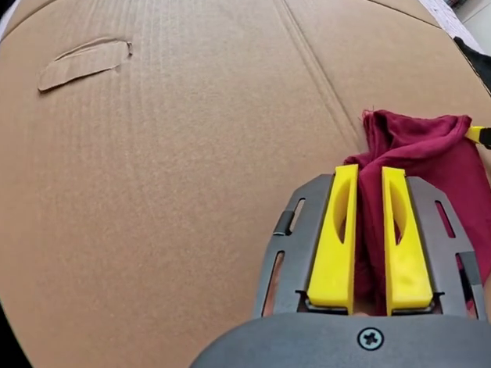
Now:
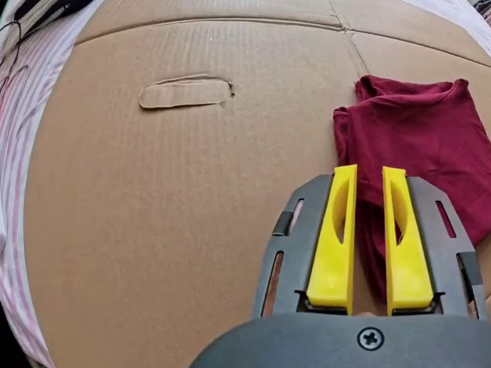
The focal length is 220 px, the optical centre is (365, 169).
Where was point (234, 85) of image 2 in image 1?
[133, 44]
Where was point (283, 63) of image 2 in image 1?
[193, 14]
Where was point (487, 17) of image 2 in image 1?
out of view
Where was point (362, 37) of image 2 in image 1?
out of view
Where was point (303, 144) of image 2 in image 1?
[211, 104]
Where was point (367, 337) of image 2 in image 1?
on the gripper
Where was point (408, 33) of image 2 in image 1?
out of view
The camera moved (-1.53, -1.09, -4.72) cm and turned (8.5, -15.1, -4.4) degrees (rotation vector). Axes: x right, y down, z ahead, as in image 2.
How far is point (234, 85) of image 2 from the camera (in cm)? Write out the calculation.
Match in image 1: (133, 44)
Lens distortion: too large to triangulate
Depth ≈ 24.4 cm
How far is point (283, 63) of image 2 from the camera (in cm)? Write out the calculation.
Match in image 1: (193, 14)
Lens distortion: too large to triangulate
Depth ≈ 29.7 cm
